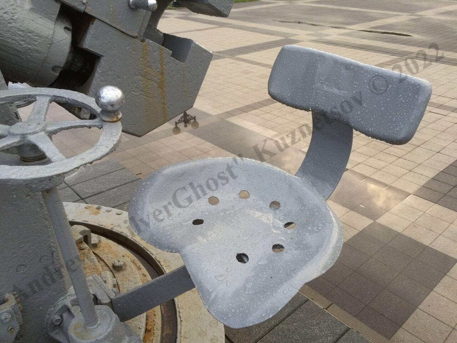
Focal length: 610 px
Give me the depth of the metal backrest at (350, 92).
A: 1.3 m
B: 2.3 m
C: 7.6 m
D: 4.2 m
A

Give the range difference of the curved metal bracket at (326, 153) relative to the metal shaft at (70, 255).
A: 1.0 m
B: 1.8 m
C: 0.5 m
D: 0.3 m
D

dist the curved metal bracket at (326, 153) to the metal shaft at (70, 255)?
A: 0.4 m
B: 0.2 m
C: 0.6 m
C

